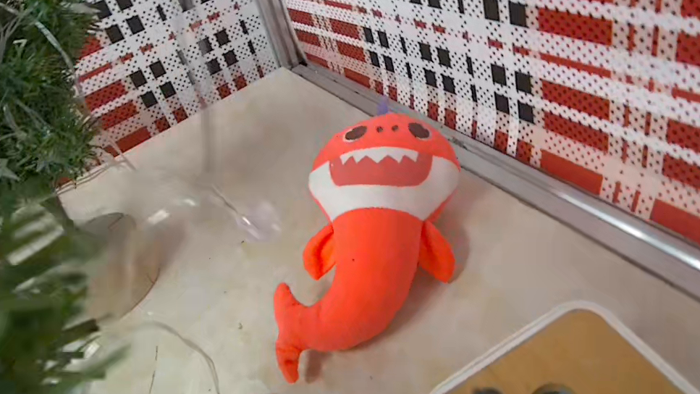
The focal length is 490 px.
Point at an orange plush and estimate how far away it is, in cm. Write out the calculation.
Position in the image: (384, 177)
Endpoints: (345, 349), (412, 120)
Span in pixels = √((412 − 345)² + (349 − 120)²) = 239 px
Physical span ≈ 18.1 cm
Depth = focal length × physical span / span in pixels = 490 × 18.1 / 239 = 37.1 cm
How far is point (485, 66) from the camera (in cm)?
51.5
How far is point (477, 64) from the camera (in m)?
0.52
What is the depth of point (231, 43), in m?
0.80
